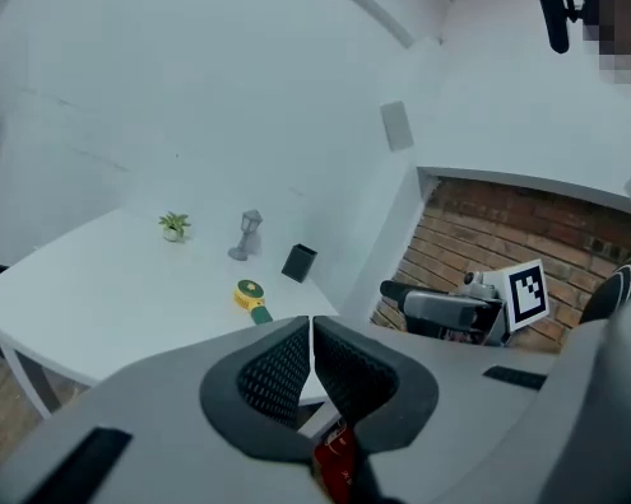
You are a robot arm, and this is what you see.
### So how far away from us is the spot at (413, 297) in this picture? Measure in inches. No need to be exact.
Maybe 8 inches.

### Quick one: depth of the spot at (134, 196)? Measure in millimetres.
505 millimetres.

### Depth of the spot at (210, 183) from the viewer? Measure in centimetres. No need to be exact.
61 centimetres, roughly.

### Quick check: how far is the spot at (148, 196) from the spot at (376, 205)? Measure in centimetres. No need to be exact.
Best guess: 95 centimetres.

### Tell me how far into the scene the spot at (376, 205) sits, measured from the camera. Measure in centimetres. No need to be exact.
Depth: 87 centimetres.

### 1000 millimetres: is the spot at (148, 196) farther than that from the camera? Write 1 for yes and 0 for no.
0

